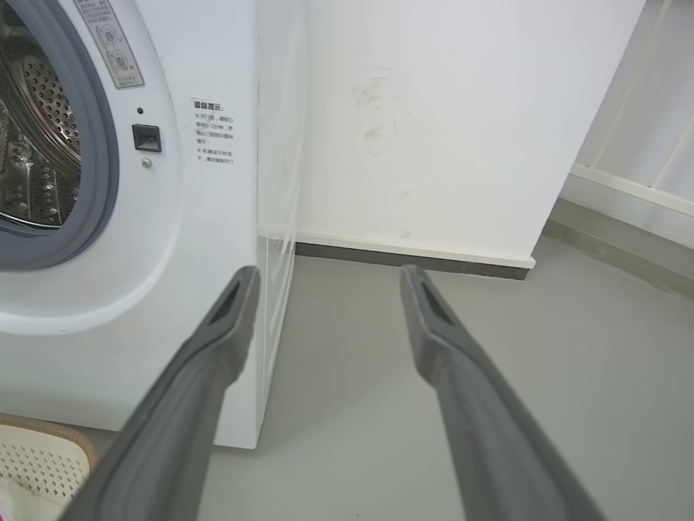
> Could you check which is nearer to the camera, pixel (326, 428) or pixel (337, 242)?
[A] pixel (326, 428) [B] pixel (337, 242)
A
> Pixel (581, 358) is how far from the camera?
[A] 40.3 cm [B] 84.2 cm
B
> What's the camera's distance to pixel (208, 361)?
[A] 7.8 cm [B] 4.2 cm
A
> Which is closer: pixel (82, 325), pixel (202, 229)?
[A] pixel (82, 325) [B] pixel (202, 229)
B
> How much distance separates the camera from pixel (685, 435)?
[A] 109.1 cm [B] 69.6 cm [C] 268.6 cm [D] 171.2 cm
B
